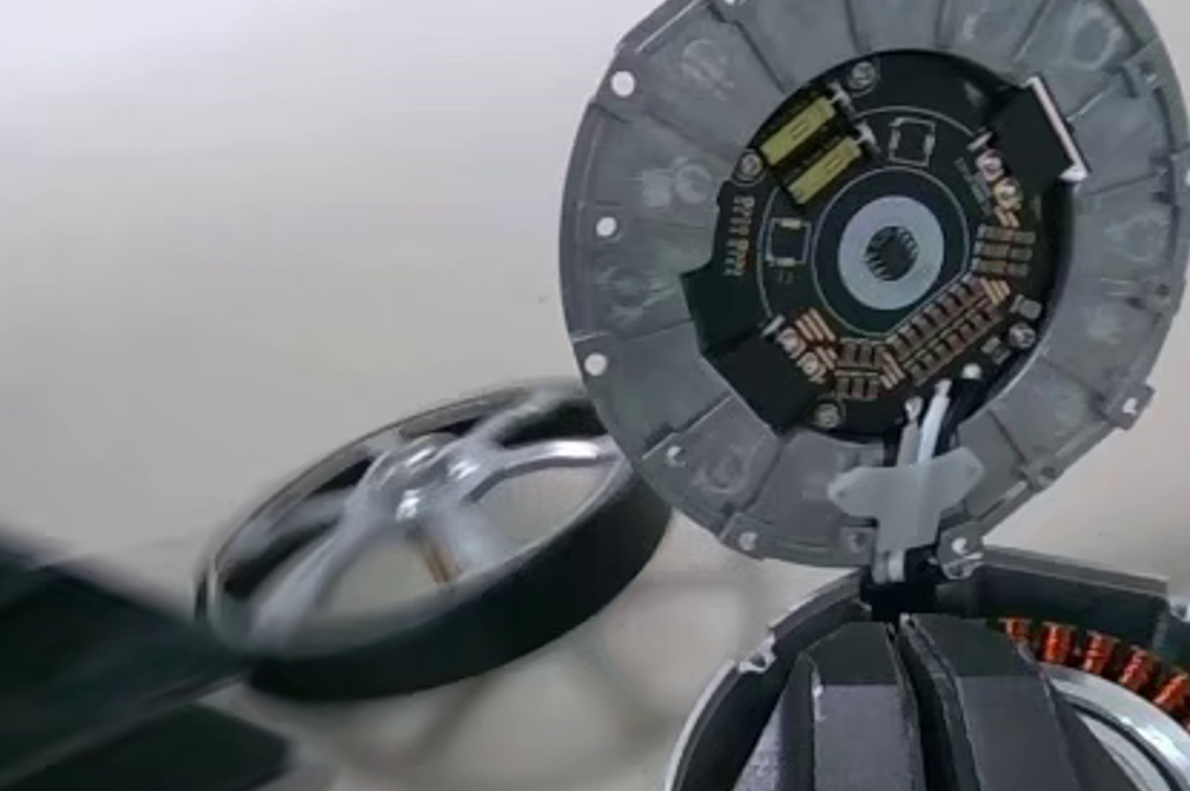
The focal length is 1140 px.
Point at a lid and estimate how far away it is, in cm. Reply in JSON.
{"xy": [884, 184], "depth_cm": 15.5}
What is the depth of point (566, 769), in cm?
19.4
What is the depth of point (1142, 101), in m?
0.158
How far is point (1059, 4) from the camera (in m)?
0.149
